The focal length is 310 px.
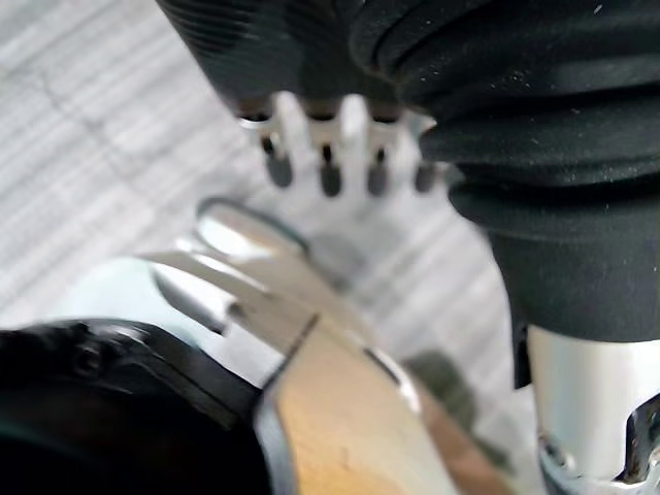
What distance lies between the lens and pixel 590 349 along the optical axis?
0.219 ft

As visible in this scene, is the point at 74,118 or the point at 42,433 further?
the point at 74,118

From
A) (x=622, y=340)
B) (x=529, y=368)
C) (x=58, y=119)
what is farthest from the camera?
(x=58, y=119)

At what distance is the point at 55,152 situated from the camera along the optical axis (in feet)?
1.49

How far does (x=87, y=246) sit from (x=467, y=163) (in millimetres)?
575

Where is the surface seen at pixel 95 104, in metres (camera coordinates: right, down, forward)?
(-0.368, -0.230, 0.464)

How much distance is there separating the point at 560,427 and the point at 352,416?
0.08 metres

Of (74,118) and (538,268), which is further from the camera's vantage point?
(74,118)

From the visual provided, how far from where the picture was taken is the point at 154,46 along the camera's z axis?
0.48 m

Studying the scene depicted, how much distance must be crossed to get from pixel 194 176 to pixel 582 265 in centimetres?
53.6

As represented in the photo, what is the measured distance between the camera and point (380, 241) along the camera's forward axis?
57.7 centimetres

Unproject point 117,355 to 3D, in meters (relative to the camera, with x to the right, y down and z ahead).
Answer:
(-0.088, 0.039, 0.122)

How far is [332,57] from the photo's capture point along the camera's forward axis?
0.08 meters

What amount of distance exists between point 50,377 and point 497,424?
0.76 metres

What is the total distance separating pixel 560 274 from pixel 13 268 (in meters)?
0.65

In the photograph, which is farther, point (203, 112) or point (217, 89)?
point (203, 112)

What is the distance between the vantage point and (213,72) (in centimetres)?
10.0

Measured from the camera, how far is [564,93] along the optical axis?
1.87 inches

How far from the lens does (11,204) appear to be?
44.5 cm

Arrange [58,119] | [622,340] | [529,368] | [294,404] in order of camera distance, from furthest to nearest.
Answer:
1. [58,119]
2. [294,404]
3. [529,368]
4. [622,340]

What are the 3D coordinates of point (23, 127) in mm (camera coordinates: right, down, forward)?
(-462, -190, 444)

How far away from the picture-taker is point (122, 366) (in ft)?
0.39

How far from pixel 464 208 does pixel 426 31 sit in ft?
0.12
